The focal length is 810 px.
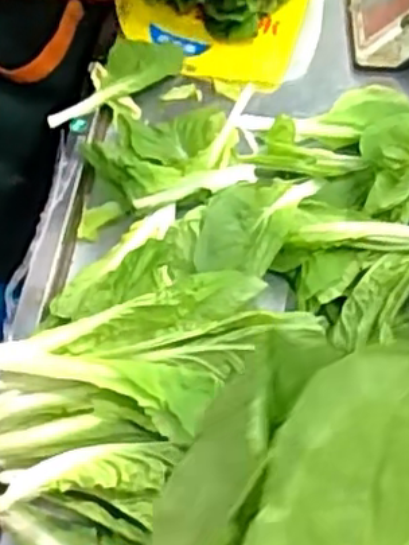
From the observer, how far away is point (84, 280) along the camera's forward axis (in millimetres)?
640

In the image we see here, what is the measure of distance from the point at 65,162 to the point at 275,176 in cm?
18.2

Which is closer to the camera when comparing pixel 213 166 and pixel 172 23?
pixel 213 166

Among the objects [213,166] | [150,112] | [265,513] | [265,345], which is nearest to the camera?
[265,513]

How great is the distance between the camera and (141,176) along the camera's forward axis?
27.06 inches

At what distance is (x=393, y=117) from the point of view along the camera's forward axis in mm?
729

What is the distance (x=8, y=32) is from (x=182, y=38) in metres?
0.168

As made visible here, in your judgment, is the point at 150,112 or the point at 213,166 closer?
the point at 213,166

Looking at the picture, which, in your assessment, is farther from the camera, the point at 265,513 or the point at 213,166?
the point at 213,166

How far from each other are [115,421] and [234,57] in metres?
0.456

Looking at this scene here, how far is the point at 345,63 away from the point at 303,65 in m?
0.044

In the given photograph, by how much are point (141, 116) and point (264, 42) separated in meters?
0.173

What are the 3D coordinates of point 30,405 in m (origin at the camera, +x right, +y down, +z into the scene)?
(-0.111, 0.086, 0.526)

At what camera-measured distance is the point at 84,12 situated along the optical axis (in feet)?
2.837

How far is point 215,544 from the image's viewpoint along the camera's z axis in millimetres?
231

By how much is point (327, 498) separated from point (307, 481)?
0.010 meters

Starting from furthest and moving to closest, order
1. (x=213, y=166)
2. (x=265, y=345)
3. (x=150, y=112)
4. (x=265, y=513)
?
1. (x=150, y=112)
2. (x=213, y=166)
3. (x=265, y=345)
4. (x=265, y=513)

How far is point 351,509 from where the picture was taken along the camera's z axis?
22.8 centimetres

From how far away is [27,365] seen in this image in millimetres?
510

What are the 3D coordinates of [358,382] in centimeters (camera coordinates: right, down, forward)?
(4.1, 3.0, 21.3)

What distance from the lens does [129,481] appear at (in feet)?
1.666

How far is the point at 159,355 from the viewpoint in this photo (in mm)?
520

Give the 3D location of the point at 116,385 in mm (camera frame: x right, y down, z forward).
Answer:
(-54, 71, 505)
